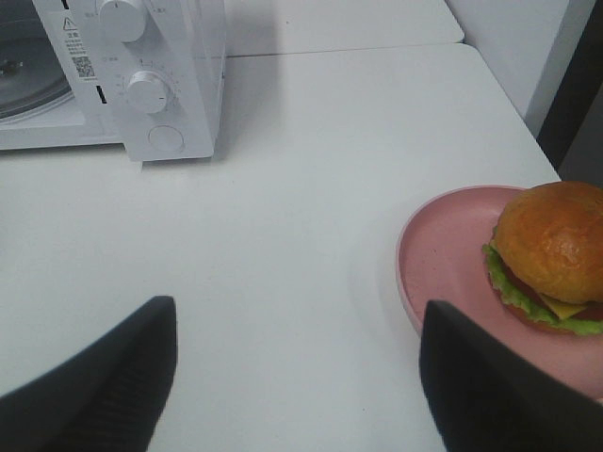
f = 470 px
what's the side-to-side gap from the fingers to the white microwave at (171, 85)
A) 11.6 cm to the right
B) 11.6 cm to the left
B
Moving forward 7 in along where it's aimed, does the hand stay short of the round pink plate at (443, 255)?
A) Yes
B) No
A
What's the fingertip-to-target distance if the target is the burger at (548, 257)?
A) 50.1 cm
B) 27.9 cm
B
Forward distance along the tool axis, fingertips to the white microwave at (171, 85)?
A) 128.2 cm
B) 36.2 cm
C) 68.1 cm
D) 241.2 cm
B
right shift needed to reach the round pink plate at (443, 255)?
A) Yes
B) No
A
